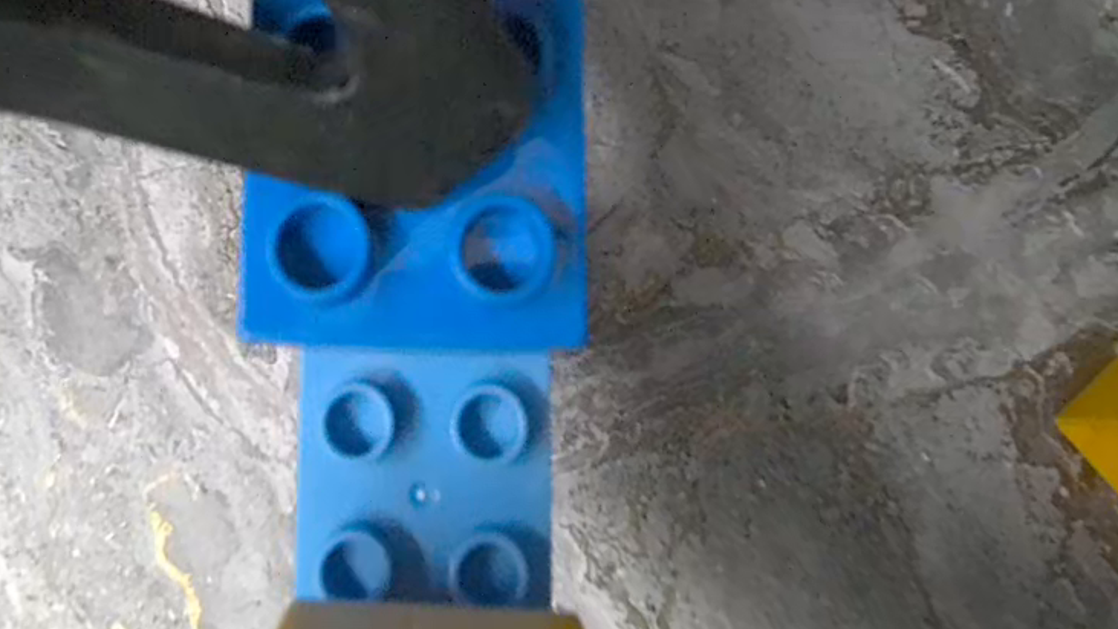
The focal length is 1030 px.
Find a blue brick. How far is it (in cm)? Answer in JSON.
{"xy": [422, 447], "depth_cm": 11.2}
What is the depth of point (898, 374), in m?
0.22
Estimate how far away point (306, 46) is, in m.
0.10
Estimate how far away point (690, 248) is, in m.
0.23
